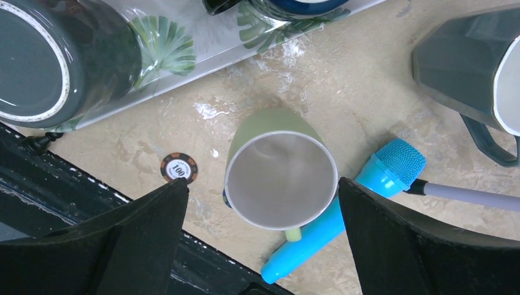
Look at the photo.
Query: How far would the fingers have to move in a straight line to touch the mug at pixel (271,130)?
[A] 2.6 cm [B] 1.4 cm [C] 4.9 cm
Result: [C] 4.9 cm
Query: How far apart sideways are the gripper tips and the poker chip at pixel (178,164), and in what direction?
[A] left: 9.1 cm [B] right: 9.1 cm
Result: [A] left: 9.1 cm
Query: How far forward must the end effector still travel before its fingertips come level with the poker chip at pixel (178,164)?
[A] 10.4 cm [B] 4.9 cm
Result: [A] 10.4 cm
